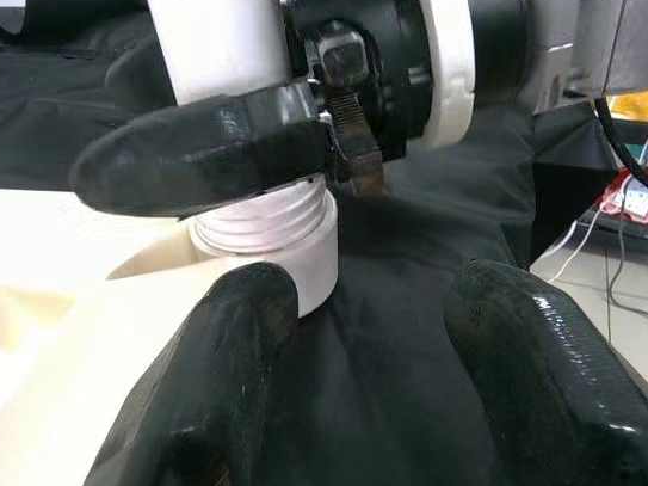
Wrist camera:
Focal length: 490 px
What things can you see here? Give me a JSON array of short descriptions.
["glossy black gripper fingers", "white cylindrical object with a ridged section", "black and white robot arm parts", "black fabric", "pale cream surface", "cables", "tiled floor"]
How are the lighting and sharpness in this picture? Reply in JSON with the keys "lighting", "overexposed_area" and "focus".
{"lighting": "bright on the left, darker elsewhere", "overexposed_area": "the pale surface on the left", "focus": "mostly clear, a little soft in places"}
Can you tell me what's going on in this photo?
Glossy black robot fingers are around a white cylindrical object with a ridged, screw-like section, above black fabric and a pale cream surface.
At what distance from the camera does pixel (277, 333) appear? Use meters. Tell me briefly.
The camera is 0.091 m from pixel (277, 333).
